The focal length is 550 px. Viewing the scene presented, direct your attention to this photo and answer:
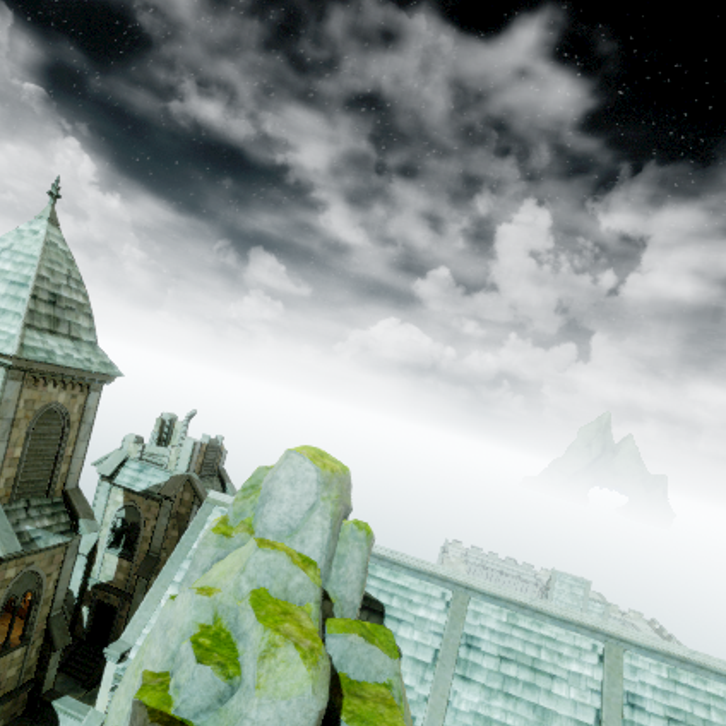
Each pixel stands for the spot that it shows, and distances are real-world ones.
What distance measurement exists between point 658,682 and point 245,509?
57.1ft

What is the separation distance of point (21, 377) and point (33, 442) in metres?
2.60

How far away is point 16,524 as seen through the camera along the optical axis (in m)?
17.4

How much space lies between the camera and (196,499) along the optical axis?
98.8 ft

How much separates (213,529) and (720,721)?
19.7 meters

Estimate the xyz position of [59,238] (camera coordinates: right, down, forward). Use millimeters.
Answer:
(-11387, -4493, 20052)

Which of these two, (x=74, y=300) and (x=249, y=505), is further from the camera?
(x=74, y=300)

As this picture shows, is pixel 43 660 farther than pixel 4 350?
Yes

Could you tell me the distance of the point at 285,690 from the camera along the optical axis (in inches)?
367

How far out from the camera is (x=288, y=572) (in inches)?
460

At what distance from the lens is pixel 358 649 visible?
11.8 meters

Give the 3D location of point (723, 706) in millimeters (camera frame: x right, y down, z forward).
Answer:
(13170, 12780, 20154)

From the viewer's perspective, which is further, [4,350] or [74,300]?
[74,300]

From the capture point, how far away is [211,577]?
12541mm

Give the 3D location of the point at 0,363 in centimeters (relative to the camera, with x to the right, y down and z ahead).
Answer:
(-1152, 9, 1644)

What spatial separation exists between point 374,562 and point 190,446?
43.9ft

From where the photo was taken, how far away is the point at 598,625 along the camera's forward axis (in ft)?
71.7

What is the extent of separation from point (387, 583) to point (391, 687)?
11130mm

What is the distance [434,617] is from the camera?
21.7 meters

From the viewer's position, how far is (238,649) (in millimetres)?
10196

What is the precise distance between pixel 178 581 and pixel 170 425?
50.3ft

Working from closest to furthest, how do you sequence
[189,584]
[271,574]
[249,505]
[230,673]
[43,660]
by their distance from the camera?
[230,673], [271,574], [189,584], [249,505], [43,660]

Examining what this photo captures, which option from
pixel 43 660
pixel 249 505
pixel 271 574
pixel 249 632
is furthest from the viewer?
pixel 43 660
